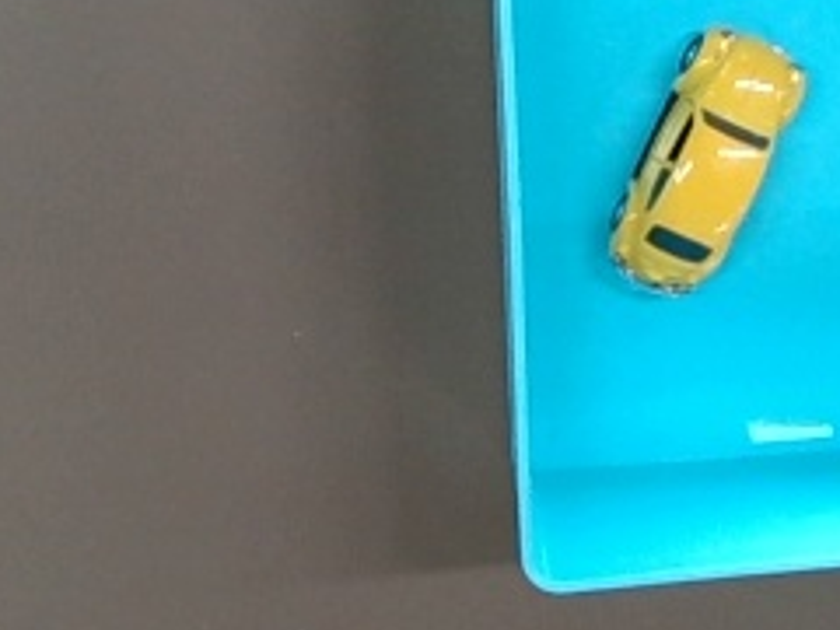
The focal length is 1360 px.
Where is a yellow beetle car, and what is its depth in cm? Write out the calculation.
Location: (733, 96)
Endpoints: (643, 285), (761, 39)
Size in pixels = √((761 − 643)² + (285 − 39)²) = 273 px
True size ≈ 10.8 cm
Depth = focal length × true size / size in pixels = 1360 × 10.8 / 273 = 53.8 cm
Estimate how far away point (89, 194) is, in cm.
55.1
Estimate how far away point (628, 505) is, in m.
0.555
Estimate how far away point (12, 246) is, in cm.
55.4
